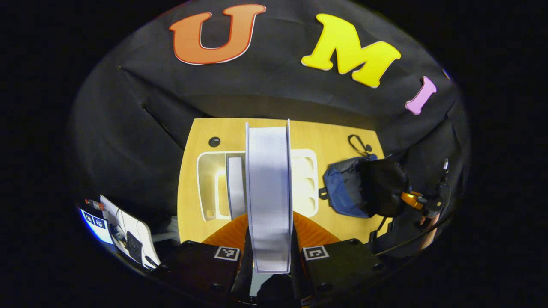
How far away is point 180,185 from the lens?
1.423 ft

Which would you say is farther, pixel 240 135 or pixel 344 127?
pixel 344 127

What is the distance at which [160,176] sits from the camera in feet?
2.053

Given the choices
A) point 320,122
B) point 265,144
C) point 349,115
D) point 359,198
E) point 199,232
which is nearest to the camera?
point 265,144

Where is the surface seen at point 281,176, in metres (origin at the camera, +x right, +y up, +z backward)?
(0.007, -0.020, -0.113)

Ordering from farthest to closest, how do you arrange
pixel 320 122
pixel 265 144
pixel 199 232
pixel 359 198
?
1. pixel 320 122
2. pixel 359 198
3. pixel 199 232
4. pixel 265 144

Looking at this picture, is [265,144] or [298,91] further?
[298,91]

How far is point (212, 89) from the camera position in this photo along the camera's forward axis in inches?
16.23

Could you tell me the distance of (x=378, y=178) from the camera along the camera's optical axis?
410 millimetres

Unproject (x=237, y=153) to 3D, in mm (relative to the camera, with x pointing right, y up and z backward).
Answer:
(-95, 7, -355)

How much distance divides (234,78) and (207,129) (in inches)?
11.46

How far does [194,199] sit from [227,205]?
0.134 metres

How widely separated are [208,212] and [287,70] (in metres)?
0.565

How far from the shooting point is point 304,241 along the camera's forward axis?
8.2 centimetres

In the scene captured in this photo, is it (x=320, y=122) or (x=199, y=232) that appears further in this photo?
(x=320, y=122)

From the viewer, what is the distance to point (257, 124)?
611 mm

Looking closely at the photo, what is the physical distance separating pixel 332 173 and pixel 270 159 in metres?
0.493

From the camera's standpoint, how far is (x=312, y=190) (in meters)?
0.365

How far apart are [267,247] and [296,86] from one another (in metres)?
0.511

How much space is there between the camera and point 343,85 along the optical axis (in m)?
0.392

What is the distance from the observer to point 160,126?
1.700 feet

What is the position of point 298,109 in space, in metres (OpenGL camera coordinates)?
(0.110, 0.232, -0.564)

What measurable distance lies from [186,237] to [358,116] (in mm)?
997
